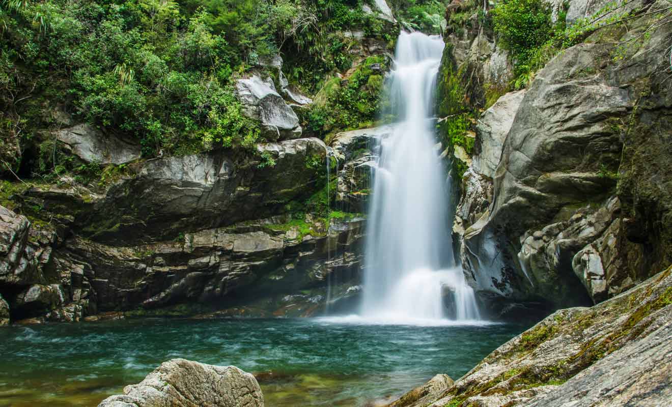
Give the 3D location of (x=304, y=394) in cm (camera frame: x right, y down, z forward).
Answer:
(-53, 325, 712)

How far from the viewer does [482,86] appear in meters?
16.1

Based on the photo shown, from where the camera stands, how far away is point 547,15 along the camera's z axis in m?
14.4

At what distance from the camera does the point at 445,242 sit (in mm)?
17391

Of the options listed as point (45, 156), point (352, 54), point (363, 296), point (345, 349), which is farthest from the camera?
point (352, 54)

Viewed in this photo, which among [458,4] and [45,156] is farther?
[458,4]

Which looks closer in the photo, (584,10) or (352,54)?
(584,10)

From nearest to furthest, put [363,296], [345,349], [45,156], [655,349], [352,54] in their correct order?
[655,349]
[345,349]
[45,156]
[363,296]
[352,54]

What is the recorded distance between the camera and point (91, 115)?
15367mm

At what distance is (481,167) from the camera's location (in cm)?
1406

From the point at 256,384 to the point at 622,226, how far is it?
7.36 m

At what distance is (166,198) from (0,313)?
608 centimetres

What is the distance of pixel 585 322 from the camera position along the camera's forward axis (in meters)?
4.24

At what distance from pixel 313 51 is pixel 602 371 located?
75.6ft

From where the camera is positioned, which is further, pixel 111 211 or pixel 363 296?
pixel 363 296

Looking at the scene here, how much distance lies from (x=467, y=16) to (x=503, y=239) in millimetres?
11711

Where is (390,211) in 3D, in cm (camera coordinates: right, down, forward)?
(237, 34, 1833)

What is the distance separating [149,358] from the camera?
386 inches

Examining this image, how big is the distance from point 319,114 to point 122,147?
905 cm

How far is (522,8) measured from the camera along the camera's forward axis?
14.6 m

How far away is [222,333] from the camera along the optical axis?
13.4 metres

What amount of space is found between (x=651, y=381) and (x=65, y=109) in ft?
61.0

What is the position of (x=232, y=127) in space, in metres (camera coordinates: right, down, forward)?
(-4.10, -3.03, 16.67)
